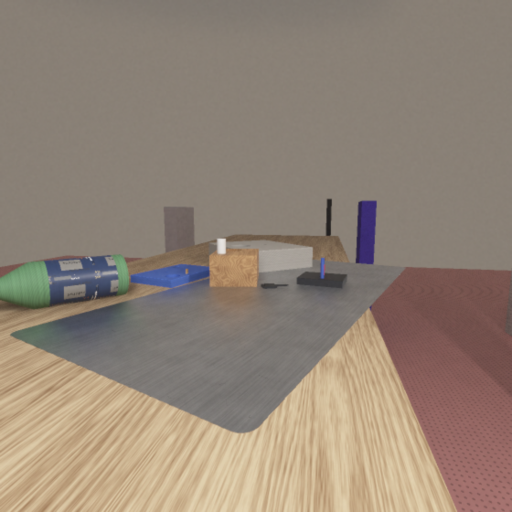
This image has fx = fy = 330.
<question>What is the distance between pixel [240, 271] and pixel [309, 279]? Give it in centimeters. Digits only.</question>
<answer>12.2</answer>
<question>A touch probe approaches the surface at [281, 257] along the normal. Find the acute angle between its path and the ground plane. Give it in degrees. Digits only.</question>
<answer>0</answer>
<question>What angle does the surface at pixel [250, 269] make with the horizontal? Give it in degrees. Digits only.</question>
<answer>90</answer>
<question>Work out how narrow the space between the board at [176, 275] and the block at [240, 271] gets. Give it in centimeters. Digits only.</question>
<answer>0.9</answer>
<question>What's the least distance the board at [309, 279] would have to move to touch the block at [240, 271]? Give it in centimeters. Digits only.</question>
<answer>7.0</answer>
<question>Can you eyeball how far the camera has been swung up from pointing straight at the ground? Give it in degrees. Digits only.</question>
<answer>82</answer>
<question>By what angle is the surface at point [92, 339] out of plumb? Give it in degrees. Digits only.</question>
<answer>90</answer>
